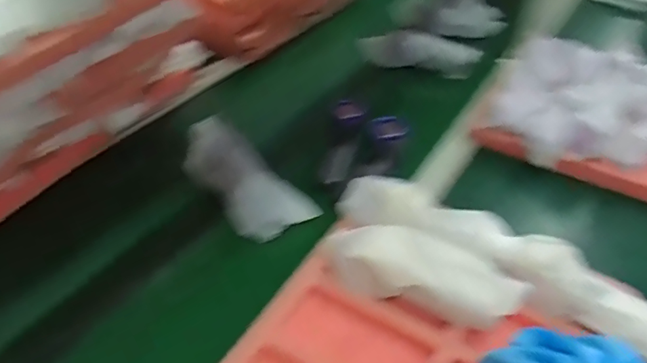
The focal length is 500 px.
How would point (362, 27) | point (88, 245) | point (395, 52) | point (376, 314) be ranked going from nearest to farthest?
1. point (376, 314)
2. point (88, 245)
3. point (395, 52)
4. point (362, 27)

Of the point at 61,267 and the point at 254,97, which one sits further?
the point at 254,97

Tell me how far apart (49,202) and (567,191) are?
747 millimetres

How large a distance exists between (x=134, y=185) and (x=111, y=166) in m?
0.044

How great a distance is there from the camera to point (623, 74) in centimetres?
78.9

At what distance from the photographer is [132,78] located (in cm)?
77.0

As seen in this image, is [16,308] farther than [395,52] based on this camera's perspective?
No

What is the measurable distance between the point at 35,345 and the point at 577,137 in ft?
2.582

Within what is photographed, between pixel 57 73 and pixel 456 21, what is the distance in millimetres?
804

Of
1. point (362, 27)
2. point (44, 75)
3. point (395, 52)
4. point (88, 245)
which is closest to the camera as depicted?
point (44, 75)

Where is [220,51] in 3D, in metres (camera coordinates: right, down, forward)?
(-0.180, -0.229, 0.878)

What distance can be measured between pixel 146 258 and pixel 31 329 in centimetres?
17.6

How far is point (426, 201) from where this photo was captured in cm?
56.8

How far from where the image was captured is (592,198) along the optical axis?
2.315 feet

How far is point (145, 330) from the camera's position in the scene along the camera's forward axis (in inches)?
29.27

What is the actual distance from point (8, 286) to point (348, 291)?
0.467 metres

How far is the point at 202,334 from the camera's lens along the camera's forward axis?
2.512 ft

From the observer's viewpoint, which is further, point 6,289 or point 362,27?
point 362,27

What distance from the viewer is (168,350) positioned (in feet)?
2.448

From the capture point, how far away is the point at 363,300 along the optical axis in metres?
0.508

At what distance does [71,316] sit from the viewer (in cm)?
70.1

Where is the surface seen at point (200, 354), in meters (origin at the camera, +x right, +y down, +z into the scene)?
(-0.186, 0.262, 0.756)

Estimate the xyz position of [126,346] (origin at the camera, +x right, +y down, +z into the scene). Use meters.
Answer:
(-0.286, 0.240, 0.727)
